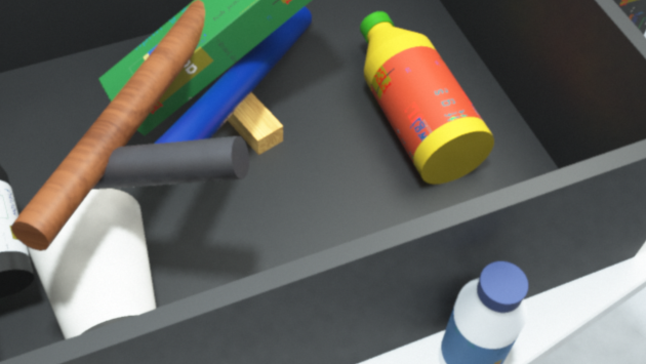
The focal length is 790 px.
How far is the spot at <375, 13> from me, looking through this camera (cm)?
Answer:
73.3 cm.
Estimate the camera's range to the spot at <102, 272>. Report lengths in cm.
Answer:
53.9 cm.
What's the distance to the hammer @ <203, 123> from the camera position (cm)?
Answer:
53.8 cm.
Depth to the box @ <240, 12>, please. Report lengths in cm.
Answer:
58.7 cm.
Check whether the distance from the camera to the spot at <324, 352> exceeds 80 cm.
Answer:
No.
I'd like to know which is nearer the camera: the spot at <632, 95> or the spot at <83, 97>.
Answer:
The spot at <632, 95>.
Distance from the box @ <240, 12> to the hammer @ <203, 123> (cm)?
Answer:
10.1 cm.
